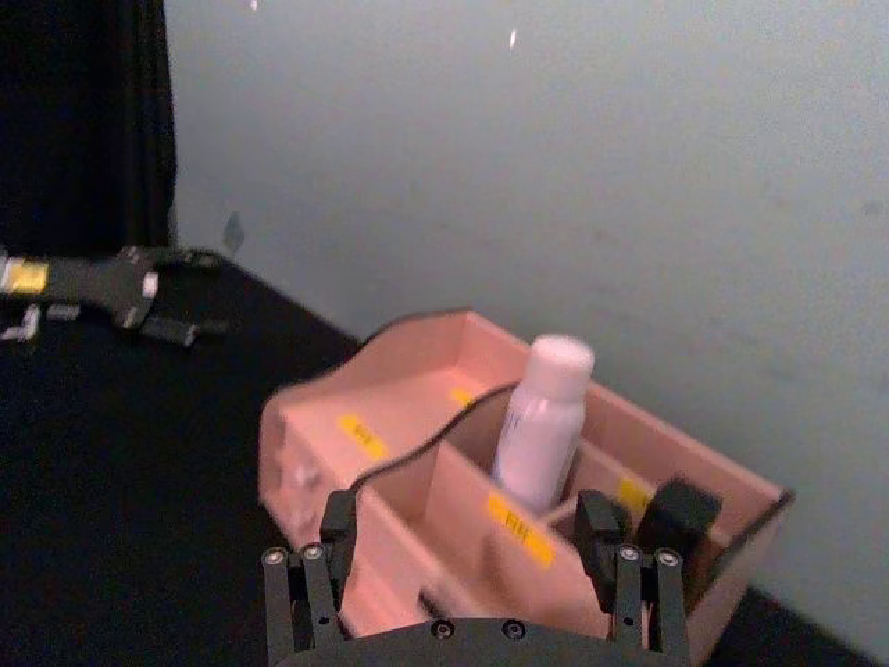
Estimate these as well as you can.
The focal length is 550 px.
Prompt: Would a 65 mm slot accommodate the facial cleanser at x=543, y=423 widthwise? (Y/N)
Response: Y

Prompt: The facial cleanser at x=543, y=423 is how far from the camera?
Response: 297 mm

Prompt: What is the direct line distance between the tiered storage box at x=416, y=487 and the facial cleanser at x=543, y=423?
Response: 103 mm

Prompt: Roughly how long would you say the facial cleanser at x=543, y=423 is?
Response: 100 mm

